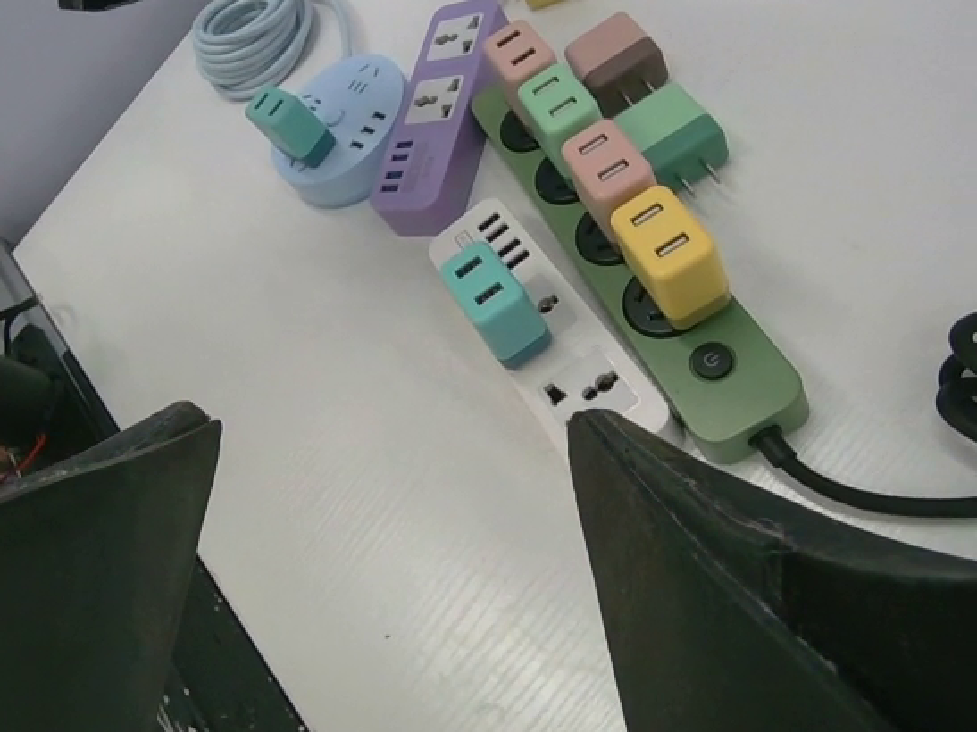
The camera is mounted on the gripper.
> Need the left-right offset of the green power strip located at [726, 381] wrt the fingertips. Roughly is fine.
13 cm to the right.
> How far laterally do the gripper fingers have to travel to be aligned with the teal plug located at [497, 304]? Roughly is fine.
4 cm to the right.
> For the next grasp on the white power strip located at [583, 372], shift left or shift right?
Right.
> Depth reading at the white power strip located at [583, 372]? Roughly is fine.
Around 31 cm.
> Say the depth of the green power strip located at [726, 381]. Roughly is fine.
Around 28 cm.
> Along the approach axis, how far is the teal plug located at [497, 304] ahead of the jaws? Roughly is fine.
Around 11 cm.
